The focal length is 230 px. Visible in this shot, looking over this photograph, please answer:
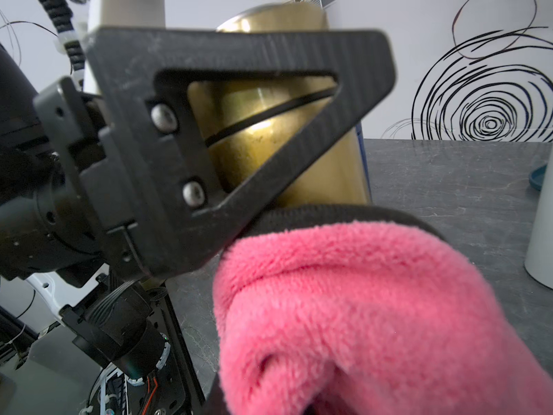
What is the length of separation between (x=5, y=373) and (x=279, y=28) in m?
0.756

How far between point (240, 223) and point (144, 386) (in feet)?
1.254

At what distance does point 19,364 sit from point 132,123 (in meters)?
0.705

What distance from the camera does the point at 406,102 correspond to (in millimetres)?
673

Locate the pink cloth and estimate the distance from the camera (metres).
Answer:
[346,305], 0.054 metres

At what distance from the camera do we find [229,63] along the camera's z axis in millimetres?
61

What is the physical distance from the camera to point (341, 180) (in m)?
0.086

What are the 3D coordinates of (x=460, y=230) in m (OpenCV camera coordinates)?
(0.280, 0.032, 0.380)

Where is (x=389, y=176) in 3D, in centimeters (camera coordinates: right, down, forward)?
(25.8, -6.7, 55.9)

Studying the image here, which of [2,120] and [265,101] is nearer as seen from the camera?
[265,101]

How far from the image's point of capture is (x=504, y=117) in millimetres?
541

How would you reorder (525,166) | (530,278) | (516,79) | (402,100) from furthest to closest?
1. (402,100)
2. (516,79)
3. (525,166)
4. (530,278)

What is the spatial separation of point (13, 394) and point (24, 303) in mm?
172

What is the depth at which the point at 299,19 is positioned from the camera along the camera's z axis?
0.241ft

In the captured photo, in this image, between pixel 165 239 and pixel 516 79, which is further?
pixel 516 79

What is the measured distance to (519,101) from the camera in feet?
1.689

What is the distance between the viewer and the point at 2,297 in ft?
1.470

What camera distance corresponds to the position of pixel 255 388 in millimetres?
54
